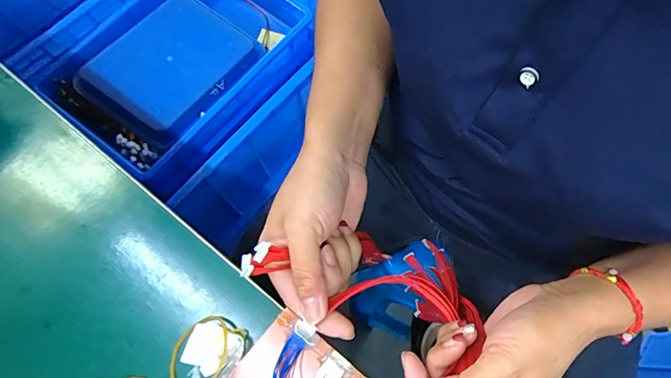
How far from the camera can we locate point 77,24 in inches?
31.76

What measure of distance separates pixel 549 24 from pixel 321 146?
0.569 ft

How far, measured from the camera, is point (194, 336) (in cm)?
29.7

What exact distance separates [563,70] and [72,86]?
81.6 cm

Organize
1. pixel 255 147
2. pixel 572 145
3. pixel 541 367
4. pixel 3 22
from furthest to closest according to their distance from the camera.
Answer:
pixel 3 22
pixel 255 147
pixel 541 367
pixel 572 145

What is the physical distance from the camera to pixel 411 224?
0.517 meters

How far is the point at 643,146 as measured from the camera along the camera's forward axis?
0.627 feet

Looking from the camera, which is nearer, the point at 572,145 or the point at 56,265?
the point at 572,145

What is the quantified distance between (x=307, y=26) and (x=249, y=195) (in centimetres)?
35.3

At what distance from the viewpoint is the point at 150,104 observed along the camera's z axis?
30.47 inches

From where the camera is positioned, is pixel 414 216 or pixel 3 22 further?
pixel 3 22

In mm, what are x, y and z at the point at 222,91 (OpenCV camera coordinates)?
(-198, -174, 784)

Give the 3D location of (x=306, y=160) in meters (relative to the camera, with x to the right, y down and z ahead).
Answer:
(-0.020, -0.021, 0.313)

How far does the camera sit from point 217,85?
2.556 feet

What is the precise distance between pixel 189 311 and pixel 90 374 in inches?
2.88

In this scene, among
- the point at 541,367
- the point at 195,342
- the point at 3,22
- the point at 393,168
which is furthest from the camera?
the point at 3,22

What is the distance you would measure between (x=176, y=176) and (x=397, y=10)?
588mm

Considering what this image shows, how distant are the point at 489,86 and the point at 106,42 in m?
0.776

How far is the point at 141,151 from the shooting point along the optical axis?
29.67 inches

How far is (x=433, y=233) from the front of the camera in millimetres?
498

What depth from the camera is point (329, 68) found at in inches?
14.15

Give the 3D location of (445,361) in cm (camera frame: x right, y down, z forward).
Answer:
(7.6, 11.8, 27.2)

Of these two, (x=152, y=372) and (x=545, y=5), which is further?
(x=152, y=372)
